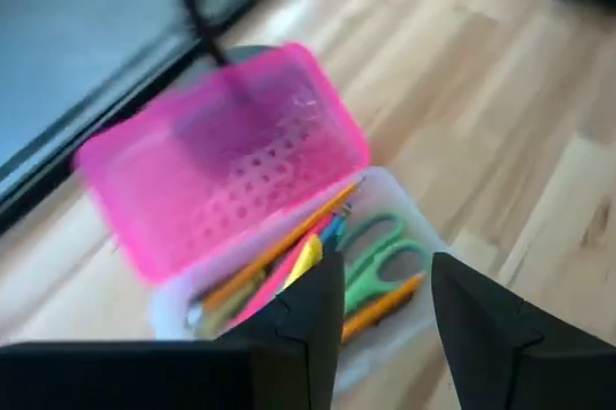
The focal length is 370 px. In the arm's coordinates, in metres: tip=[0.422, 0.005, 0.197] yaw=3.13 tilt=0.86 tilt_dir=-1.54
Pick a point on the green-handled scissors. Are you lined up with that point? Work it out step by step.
Green-handled scissors: pixel (374, 261)
Going straight down, the gripper lands at: (389, 358)
Error right in the image ≈ -0.009 m
Error up in the image ≈ 0.072 m
Image right, in the arm's axes = (cos(yaw), sin(yaw)) = (cos(3.13), sin(3.13)) = (-1.000, 0.012)
Image up, in the arm's axes = (-sin(yaw), cos(yaw)) = (-0.012, -1.000)
Move = error right * image right + error up * image up = -0.009 * (-1.000, 0.012) + 0.072 * (-0.012, -1.000) = (0.008, -0.072) m
Goal = tip + move = (0.422, 0.005) + (0.008, -0.072) = (0.430, -0.067) m
Distance to move = sqrt(0.008^2 + (-0.072)^2) = 0.072 m
Lined up (within 0.02 m)? 0.072 >= 0.02, so no
